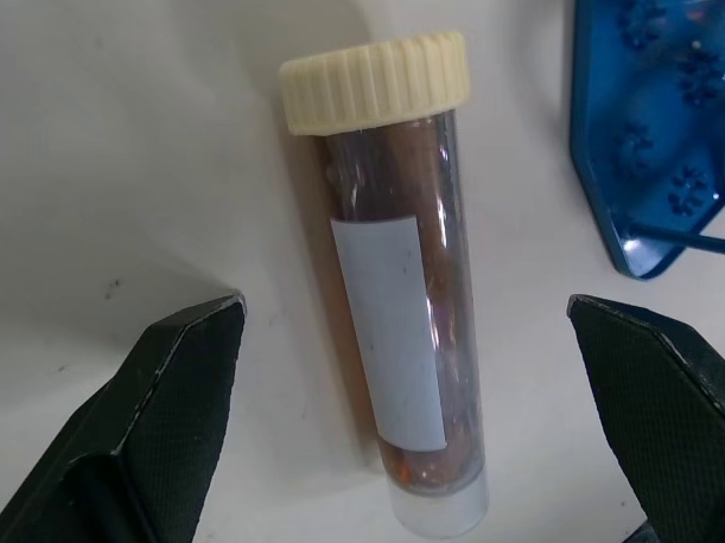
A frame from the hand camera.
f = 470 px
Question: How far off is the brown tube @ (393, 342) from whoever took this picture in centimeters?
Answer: 9.8 centimeters

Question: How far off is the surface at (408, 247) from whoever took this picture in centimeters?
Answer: 9.0 centimeters

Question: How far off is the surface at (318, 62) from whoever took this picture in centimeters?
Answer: 7.7 centimeters

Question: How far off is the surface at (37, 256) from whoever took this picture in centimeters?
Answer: 8.3 centimeters

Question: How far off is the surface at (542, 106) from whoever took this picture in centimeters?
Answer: 12.5 centimeters

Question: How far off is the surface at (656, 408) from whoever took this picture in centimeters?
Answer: 7.1 centimeters

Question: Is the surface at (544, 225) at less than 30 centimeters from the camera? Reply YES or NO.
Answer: YES

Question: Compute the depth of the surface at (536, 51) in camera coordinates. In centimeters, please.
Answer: 11.9 centimeters

